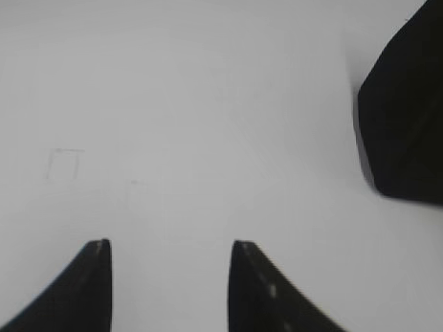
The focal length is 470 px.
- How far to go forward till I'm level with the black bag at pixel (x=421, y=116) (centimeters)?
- 20.1 cm
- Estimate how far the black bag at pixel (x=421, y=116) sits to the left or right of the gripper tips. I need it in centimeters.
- right 16.6 cm
